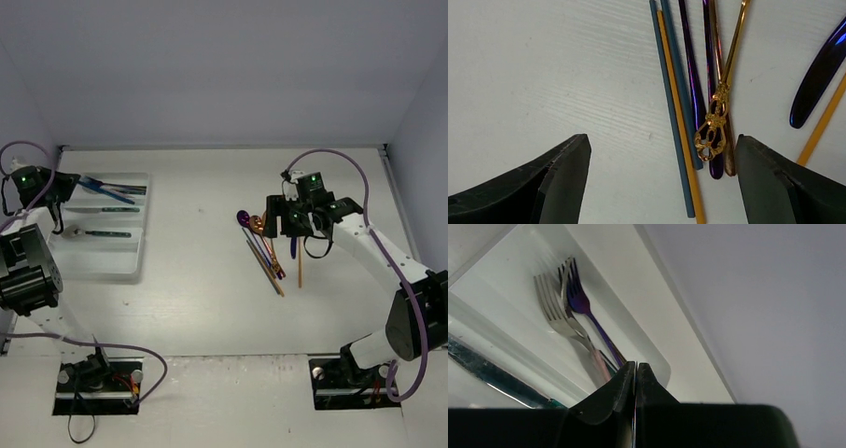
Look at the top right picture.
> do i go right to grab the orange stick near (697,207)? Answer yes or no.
Yes
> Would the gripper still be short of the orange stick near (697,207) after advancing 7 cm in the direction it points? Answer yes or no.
No
